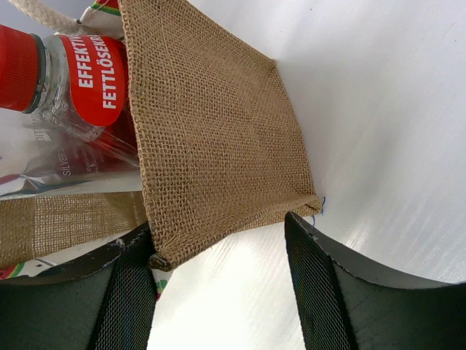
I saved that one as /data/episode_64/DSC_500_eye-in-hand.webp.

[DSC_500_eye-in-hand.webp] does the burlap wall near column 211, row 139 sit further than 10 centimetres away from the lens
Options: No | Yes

Yes

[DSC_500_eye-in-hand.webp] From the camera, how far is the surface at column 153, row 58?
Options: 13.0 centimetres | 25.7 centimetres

13.0 centimetres

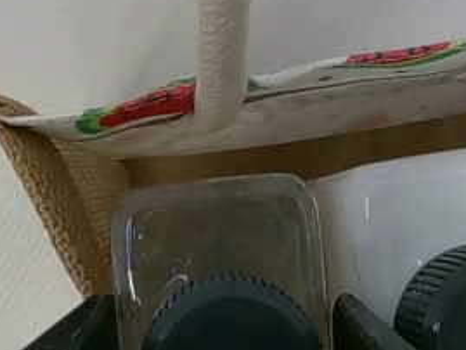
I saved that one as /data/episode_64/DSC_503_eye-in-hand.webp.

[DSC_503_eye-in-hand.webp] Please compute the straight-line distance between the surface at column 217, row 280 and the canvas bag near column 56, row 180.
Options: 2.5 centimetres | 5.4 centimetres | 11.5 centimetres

5.4 centimetres

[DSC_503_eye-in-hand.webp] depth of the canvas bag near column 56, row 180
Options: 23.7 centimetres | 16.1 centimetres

16.1 centimetres

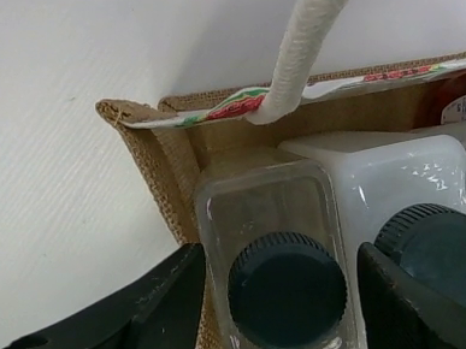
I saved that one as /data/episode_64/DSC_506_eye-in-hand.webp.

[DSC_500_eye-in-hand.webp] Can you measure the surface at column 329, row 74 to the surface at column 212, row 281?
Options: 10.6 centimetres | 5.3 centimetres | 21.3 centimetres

21.3 centimetres

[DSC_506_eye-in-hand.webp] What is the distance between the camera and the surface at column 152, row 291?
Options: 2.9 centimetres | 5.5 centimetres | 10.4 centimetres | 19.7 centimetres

10.4 centimetres

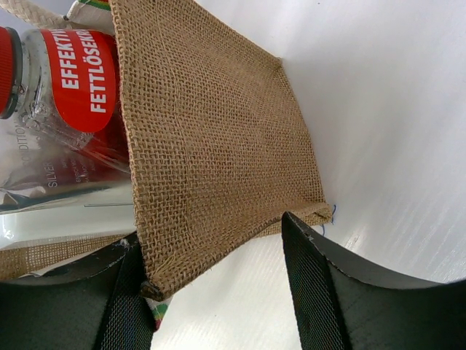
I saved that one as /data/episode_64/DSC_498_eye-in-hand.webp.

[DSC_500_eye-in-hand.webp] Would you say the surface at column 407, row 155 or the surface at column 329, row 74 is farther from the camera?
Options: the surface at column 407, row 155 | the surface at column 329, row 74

the surface at column 329, row 74

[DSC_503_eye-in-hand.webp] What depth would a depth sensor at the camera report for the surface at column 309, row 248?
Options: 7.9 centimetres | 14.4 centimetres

14.4 centimetres

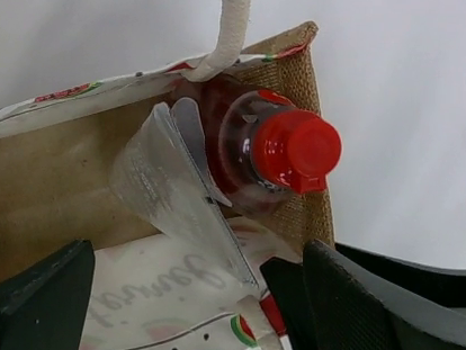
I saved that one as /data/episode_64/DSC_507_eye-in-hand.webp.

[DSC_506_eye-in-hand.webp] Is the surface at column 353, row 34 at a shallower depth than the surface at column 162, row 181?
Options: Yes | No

No

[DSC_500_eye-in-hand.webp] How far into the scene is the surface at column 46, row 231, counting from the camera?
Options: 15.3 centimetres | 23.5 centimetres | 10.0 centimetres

23.5 centimetres

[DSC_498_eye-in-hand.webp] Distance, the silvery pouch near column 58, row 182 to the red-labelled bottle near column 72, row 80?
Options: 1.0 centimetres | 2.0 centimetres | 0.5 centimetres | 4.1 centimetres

4.1 centimetres

